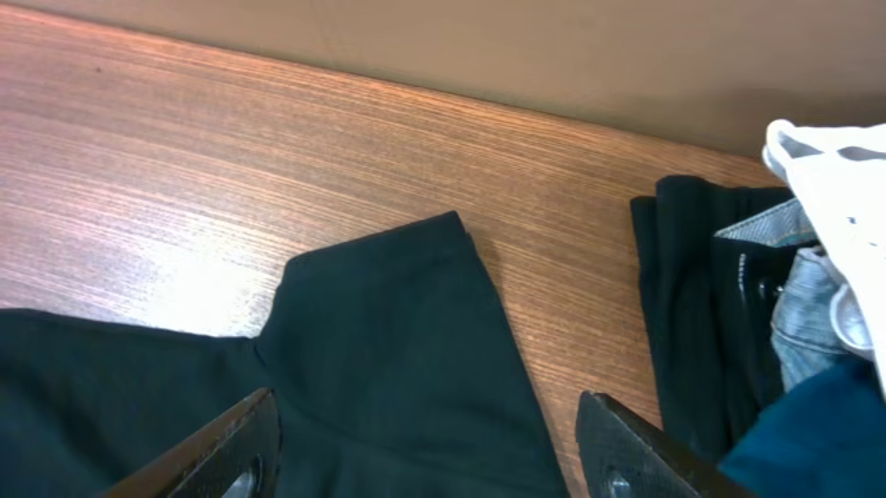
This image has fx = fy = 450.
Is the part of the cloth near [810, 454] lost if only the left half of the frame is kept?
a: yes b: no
a: yes
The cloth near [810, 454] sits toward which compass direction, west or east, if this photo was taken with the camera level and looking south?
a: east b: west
b: west
